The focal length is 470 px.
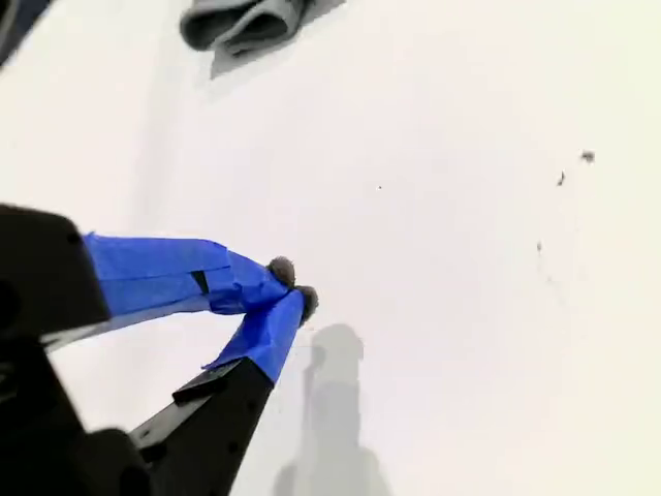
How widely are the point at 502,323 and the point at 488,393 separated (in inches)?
0.77

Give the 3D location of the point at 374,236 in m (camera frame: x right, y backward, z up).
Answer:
(0.014, -0.168, 0.004)

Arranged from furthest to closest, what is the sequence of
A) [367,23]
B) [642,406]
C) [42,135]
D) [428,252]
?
[42,135] → [367,23] → [428,252] → [642,406]

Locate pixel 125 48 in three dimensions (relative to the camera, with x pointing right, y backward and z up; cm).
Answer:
(-14.8, -33.3, 14.1)

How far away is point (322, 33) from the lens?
22.1 centimetres

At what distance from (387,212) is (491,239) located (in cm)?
3.9

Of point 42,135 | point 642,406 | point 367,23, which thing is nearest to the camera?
point 642,406

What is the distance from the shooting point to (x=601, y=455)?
0.110 meters

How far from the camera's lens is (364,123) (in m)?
0.190

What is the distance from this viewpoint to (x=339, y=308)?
0.547ft

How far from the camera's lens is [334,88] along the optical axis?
206mm

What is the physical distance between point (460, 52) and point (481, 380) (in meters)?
0.119

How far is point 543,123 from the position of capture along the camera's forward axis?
14.7cm

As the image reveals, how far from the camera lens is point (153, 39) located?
0.313m

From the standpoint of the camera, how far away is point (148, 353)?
21.9cm

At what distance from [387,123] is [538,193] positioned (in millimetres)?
67

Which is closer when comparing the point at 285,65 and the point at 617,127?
the point at 617,127

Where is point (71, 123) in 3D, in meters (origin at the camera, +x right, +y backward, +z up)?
(-0.192, -0.343, 0.091)

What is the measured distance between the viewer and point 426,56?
184mm

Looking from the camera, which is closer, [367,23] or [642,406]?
[642,406]

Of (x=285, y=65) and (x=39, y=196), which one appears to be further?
(x=39, y=196)

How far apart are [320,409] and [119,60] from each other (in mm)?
295

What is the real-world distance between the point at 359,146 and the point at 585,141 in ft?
0.265
